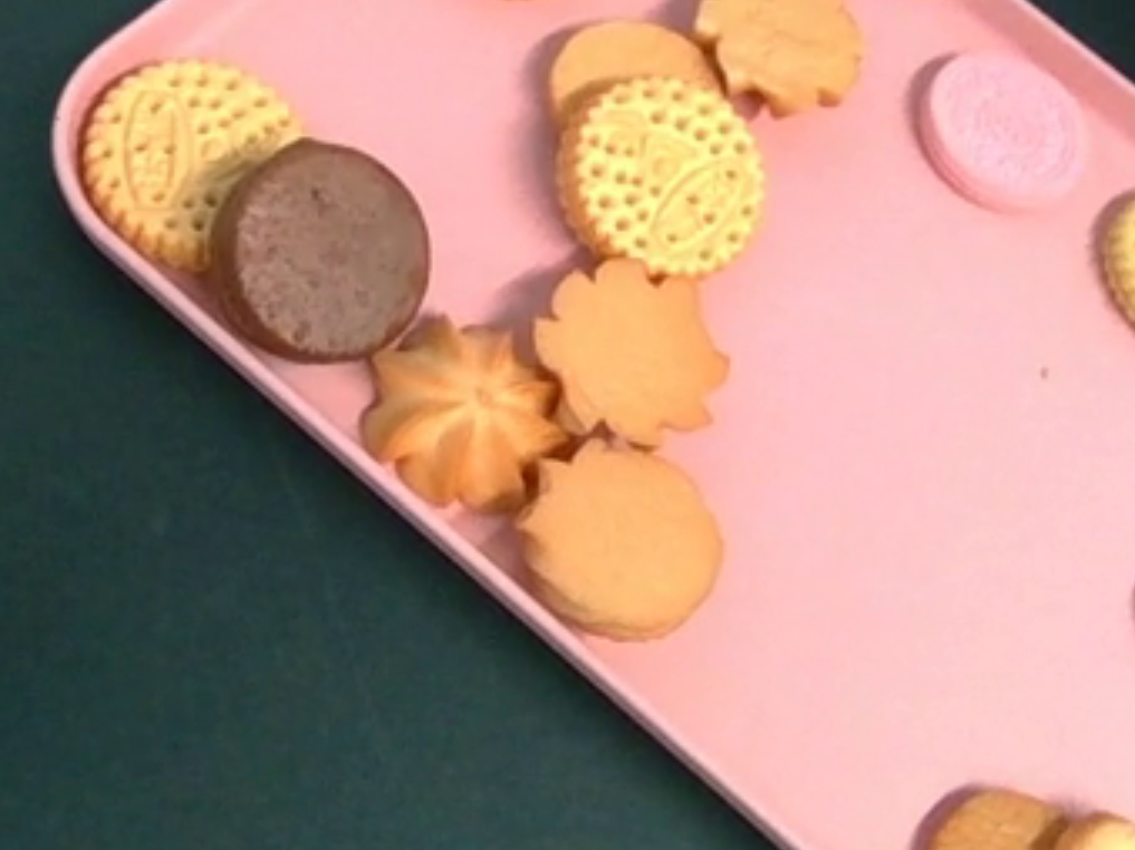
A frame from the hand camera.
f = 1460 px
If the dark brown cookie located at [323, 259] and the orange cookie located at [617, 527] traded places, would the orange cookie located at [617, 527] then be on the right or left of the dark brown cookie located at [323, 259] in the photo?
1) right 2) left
2

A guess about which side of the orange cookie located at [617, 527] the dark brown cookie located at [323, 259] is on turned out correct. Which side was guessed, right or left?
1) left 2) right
1

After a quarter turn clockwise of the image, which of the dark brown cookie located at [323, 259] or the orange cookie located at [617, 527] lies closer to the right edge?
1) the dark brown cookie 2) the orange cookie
1

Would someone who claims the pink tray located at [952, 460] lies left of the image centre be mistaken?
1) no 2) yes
2

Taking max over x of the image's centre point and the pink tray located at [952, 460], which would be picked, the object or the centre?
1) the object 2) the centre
1

